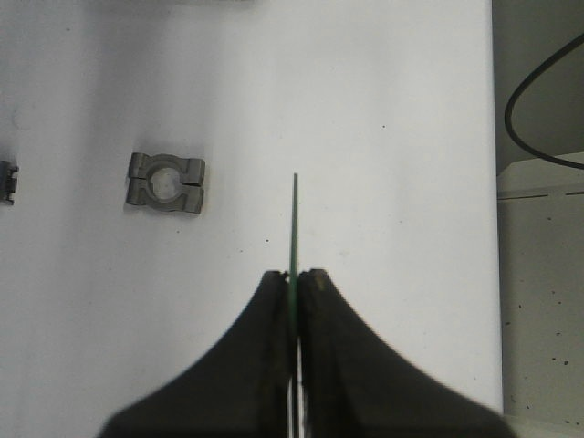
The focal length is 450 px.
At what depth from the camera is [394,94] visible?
0.339 meters

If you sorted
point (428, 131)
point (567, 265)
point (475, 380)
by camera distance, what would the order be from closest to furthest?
point (475, 380), point (428, 131), point (567, 265)

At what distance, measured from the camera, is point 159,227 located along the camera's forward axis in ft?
1.054

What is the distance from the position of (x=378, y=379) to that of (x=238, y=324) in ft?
0.107

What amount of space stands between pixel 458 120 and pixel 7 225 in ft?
1.101

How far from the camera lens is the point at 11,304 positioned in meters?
0.312

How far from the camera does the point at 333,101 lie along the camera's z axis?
338 mm

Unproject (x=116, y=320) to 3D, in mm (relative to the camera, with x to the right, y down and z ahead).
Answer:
(-121, 84, 310)

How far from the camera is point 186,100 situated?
33.9 cm

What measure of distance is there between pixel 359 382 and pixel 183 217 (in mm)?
272

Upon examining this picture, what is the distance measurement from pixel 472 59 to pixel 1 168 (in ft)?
1.142

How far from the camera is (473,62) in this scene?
34.2 cm

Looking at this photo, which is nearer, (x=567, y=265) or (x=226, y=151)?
(x=226, y=151)

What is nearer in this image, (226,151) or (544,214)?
(226,151)

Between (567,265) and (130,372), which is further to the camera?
(567,265)

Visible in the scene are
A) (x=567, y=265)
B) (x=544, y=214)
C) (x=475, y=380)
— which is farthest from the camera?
(x=544, y=214)

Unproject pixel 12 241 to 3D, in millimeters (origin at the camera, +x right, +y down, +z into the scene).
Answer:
(-199, 30, 320)

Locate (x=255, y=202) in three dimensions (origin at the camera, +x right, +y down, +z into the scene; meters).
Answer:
(-0.027, 0.002, 0.325)

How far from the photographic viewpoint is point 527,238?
71.7 centimetres

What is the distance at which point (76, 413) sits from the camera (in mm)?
299

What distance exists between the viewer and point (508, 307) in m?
0.741

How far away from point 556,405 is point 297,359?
0.693 metres

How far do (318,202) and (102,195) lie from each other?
15.6 cm
